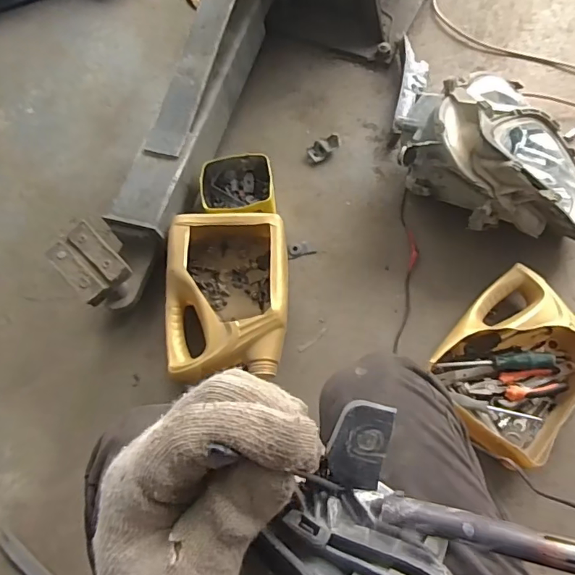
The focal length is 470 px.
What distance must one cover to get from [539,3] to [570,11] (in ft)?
0.240

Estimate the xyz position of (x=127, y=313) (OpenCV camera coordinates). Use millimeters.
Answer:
(-289, 47, 858)

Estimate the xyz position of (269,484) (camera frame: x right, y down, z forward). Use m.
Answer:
(-0.007, 0.077, 0.183)

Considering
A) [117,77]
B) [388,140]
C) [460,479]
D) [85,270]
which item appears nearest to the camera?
[460,479]

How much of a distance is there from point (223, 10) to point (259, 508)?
98.7 cm

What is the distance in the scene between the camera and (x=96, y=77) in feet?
3.712

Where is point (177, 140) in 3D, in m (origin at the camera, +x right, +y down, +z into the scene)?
(-0.204, -0.274, 0.879)

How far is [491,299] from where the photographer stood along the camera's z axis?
2.572ft

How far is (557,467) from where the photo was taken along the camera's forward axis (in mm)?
741

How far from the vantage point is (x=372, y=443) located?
0.207 metres

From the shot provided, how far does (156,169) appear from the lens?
2.841 feet

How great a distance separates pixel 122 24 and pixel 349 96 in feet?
2.061

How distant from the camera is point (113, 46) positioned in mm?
1171

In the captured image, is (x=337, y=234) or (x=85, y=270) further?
(x=337, y=234)

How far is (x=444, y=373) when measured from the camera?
0.776m

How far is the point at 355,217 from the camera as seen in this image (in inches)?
35.95

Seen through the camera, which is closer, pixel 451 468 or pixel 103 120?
pixel 451 468

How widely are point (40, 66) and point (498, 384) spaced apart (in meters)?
1.253

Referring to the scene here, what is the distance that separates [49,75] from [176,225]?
0.637m

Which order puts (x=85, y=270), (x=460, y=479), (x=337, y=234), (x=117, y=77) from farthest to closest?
1. (x=117, y=77)
2. (x=337, y=234)
3. (x=85, y=270)
4. (x=460, y=479)

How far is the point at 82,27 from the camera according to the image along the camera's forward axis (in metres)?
1.206

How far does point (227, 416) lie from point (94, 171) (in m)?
0.993

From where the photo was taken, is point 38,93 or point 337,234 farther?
point 38,93
